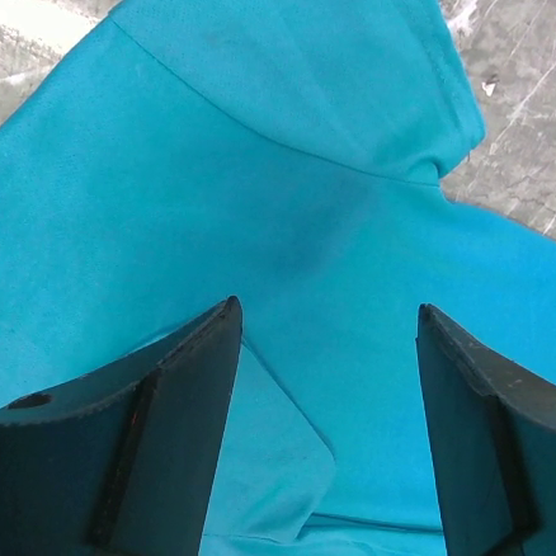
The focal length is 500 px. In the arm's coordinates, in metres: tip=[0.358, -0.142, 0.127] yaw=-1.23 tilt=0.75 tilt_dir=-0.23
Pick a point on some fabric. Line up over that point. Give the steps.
Fabric: pixel (249, 137)
Where the gripper would land: (234, 235)
Offset right in the picture ≈ 0.008 m
Offset up in the picture ≈ 0.047 m
Picture right, in the arm's axes = (cos(yaw), sin(yaw)) = (cos(-1.23), sin(-1.23)) = (0.334, -0.942)
Picture up, in the arm's axes = (-sin(yaw), cos(yaw)) = (0.942, 0.334)
Move = offset right × picture right + offset up × picture up = 0.008 × (0.334, -0.942) + 0.047 × (0.942, 0.334) = (0.047, 0.008) m
Target = tip + move = (0.358, -0.142) + (0.047, 0.008) = (0.405, -0.134) m
Length of the move = √(0.047² + 0.008²) = 0.048 m
Lined up already (within 0.02 m)? 0.048 ≥ 0.02, so no
